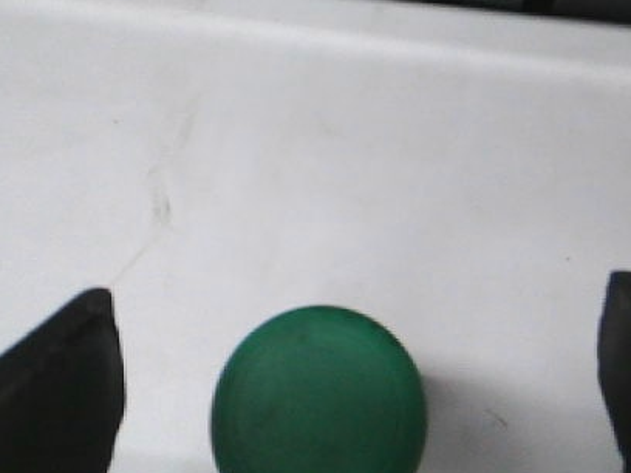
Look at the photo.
Give the depth of the green button relative to the camera. Give it in millimeters. Leave out the unit. Answer: 125
Before approaching the green button, how far must I move horizontally and vertically to be lined up, in millimeters? Leave out the unit. Positive means right and down. Answer: (-8, 16)
